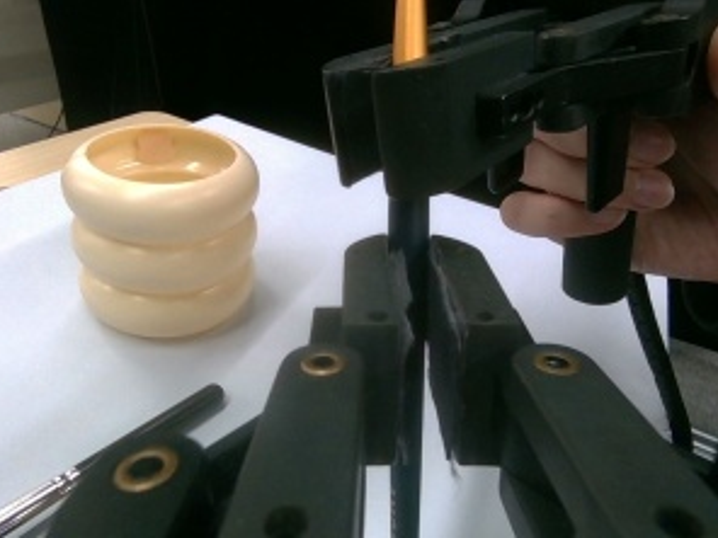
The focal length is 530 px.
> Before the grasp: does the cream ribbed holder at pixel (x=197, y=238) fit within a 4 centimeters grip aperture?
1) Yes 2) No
2) No
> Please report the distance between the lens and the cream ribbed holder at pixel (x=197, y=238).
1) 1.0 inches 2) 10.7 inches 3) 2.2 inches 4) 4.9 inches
2) 10.7 inches
